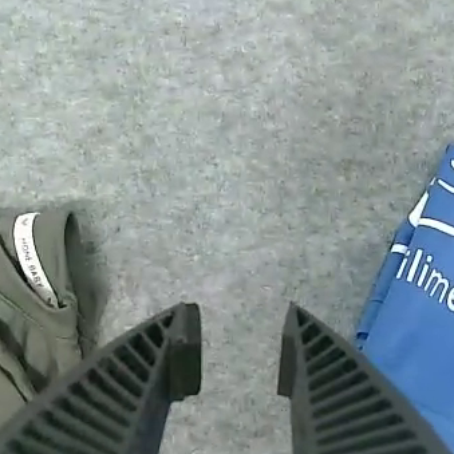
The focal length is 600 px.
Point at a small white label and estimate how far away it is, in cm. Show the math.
Position in the image: (23, 227)
Endpoints: (23, 214), (42, 298)
Size in the image = √((42 - 23)² + (298 - 214)²) = 86 px
True size ≈ 4.6 cm
Depth = focal length · true size / size in the image = 600 · 4.6 / 86 = 32.1 cm
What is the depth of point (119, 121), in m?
0.355
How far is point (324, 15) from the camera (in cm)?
38.6
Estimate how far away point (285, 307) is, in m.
0.339
